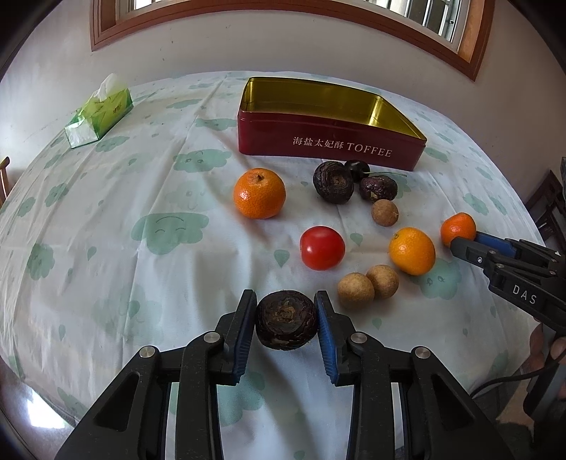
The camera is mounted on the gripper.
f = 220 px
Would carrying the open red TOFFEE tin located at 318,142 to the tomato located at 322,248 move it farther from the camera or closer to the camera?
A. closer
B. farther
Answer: A. closer
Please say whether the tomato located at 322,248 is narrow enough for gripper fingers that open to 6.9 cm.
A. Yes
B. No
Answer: A. Yes
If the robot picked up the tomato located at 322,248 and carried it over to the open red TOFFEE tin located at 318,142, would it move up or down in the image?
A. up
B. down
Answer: A. up
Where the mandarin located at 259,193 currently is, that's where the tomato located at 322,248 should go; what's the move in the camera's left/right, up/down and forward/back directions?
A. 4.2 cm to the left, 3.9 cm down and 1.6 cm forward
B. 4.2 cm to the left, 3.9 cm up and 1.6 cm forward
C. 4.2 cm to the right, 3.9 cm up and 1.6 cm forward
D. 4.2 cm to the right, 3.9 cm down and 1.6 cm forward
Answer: B. 4.2 cm to the left, 3.9 cm up and 1.6 cm forward
